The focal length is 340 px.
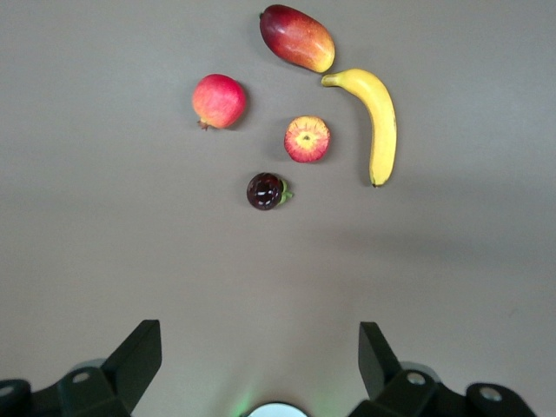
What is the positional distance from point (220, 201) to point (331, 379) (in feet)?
1.338

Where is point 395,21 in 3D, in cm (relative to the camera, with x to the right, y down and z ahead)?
(17.2, -28.6, 50.1)

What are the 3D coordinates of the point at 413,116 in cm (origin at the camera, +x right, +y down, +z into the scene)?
(20.9, -15.1, 53.0)

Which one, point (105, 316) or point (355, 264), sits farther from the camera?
point (105, 316)

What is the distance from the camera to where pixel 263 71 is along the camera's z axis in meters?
0.536

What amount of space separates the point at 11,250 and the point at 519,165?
93.0 cm

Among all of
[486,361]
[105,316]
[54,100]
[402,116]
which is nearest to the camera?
[402,116]

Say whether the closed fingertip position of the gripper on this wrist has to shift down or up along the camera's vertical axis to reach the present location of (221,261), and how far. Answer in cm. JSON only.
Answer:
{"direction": "down", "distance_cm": 2.9}

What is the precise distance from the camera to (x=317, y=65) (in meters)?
0.491

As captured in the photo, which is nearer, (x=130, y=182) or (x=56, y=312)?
(x=130, y=182)

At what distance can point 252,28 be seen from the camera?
0.522 meters

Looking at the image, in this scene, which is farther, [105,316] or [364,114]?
[105,316]

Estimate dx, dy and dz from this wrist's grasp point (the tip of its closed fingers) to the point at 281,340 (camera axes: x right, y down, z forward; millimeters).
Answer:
(11, 186, 484)

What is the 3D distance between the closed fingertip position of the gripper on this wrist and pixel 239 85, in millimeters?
430

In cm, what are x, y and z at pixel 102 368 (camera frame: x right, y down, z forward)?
(-6.1, 5.4, 11.5)

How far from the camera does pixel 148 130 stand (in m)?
0.575

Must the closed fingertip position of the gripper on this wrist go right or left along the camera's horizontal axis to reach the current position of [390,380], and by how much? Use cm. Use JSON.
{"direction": "right", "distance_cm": 4.6}

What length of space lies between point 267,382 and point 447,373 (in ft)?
1.142

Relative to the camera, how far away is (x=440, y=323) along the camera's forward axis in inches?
23.94

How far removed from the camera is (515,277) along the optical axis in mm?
574

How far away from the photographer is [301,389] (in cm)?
67.0

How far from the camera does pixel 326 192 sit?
0.572 meters

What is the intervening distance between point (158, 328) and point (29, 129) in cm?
62.4

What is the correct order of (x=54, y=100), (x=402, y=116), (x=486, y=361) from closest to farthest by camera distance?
(x=402, y=116)
(x=54, y=100)
(x=486, y=361)

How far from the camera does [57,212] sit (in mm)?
629

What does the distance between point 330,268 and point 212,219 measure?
228 millimetres

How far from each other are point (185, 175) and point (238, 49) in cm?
22.5
